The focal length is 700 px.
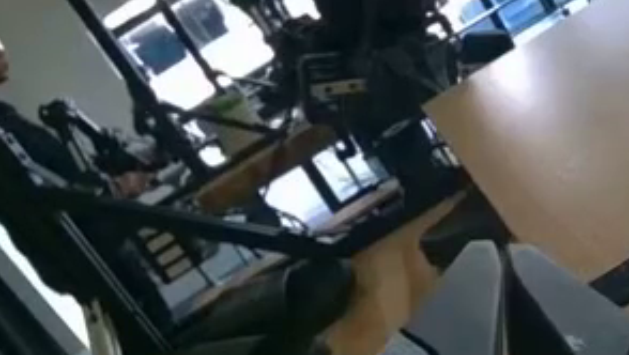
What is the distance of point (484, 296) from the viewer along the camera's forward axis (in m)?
0.081

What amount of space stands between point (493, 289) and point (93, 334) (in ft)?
2.433

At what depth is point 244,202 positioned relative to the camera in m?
2.027

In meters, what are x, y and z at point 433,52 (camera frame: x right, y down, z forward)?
(0.109, -0.114, 0.625)

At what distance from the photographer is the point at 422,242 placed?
0.673 metres

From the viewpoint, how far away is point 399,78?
64.0 cm

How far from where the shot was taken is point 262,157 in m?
2.007

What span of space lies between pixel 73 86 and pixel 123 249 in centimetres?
375.9

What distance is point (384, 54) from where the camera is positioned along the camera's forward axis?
630 millimetres

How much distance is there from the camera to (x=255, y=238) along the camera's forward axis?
0.770 m

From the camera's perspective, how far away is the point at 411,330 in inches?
2.92

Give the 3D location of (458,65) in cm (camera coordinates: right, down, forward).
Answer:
(13.2, -10.3, 62.3)

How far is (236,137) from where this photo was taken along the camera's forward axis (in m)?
2.197

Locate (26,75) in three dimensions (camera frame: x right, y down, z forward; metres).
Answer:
(-1.616, -0.590, 4.362)
